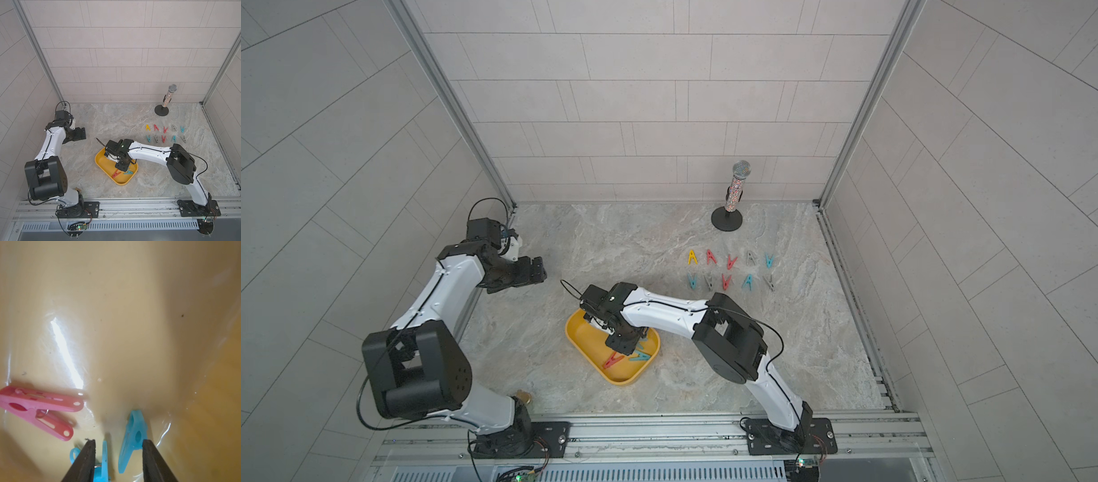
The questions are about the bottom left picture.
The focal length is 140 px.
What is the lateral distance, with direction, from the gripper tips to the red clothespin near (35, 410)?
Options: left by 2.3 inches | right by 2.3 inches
left by 2.3 inches

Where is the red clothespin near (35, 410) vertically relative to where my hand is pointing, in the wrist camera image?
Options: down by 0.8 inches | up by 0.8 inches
up by 0.8 inches

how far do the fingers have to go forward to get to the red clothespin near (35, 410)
0.4 inches

